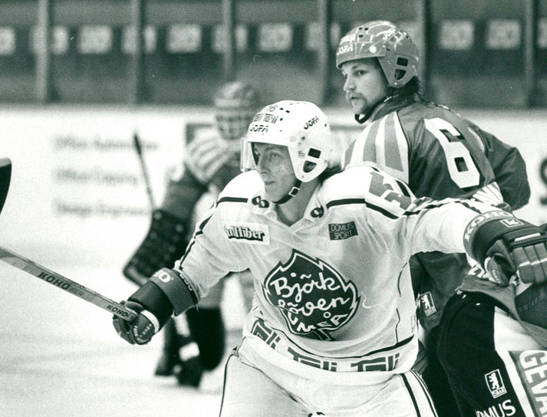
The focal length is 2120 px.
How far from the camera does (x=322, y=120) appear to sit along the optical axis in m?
5.05

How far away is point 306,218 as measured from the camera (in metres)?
4.92

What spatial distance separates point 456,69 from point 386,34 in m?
4.27

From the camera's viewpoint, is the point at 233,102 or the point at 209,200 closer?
the point at 233,102

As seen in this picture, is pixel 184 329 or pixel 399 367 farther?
pixel 184 329

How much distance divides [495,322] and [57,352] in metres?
5.20

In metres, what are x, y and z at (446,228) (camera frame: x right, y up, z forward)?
(0.37, -0.04, 4.50)

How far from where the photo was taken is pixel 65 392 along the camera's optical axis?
28.2 ft

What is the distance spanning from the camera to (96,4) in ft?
37.4

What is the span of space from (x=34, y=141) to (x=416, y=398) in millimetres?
7613

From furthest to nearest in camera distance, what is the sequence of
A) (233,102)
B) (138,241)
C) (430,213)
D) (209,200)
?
1. (138,241)
2. (209,200)
3. (233,102)
4. (430,213)

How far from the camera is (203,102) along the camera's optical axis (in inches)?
446

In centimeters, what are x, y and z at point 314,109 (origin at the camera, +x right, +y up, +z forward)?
(10, 24, 504)

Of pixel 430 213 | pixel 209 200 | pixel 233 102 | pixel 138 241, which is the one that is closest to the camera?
pixel 430 213

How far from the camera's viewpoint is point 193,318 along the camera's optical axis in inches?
356

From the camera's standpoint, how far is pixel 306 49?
10.5m

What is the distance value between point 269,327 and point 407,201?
2.08ft

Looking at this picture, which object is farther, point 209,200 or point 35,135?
point 35,135

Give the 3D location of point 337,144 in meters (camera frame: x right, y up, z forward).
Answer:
(0.27, 0.27, 9.02)

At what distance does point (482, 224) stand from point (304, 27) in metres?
6.05

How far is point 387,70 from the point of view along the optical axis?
580 centimetres

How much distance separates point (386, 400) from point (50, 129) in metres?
7.46

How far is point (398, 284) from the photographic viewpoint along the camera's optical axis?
505 cm
